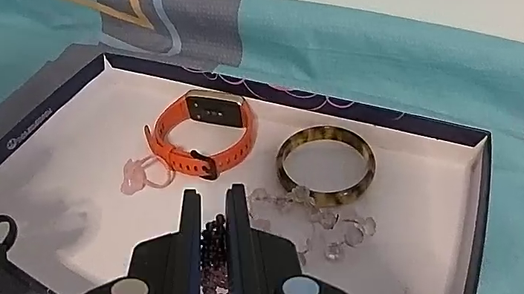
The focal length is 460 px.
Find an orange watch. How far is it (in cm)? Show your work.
Pixel: (204, 108)
Endpoints: (166, 165), (246, 101)
Apparent size = √((246 − 166)² + (165 − 101)²) = 102 px
True size ≈ 6.8 cm
Depth = focal length × true size ÷ apparent size = 460 × 6.8 ÷ 102 = 30.7 cm
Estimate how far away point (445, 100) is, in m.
0.318
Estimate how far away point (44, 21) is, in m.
0.522
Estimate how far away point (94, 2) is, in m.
0.471
